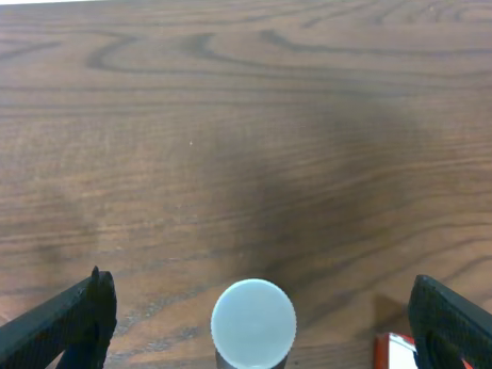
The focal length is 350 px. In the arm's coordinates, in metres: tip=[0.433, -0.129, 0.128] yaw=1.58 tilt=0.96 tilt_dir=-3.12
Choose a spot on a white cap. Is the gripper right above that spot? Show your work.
White cap: at (255, 315)
Spot straight below the gripper: (262, 317)
Offset right in the picture ~ -0.003 m
Offset up in the picture ~ 0.001 m
Picture right, in the arm's axes = (cos(yaw), sin(yaw)) = (cos(1.58), sin(1.58)) = (-0.009, 1.000)
Picture up, in the arm's axes = (-sin(yaw), cos(yaw)) = (-1.000, -0.009)
Move = offset right * picture right + offset up * picture up = -0.003 * (-0.009, 1.000) + 0.001 * (-1.000, -0.009) = (-0.001, -0.003) m
New position = tip + move = (0.433, -0.129) + (-0.001, -0.003) = (0.432, -0.132) m
Length of the move = sqrt((-0.001)**2 + (-0.003)**2) = 0.003 m
Lined up (within 0.02 m)? 0.003 < 0.02, so yes
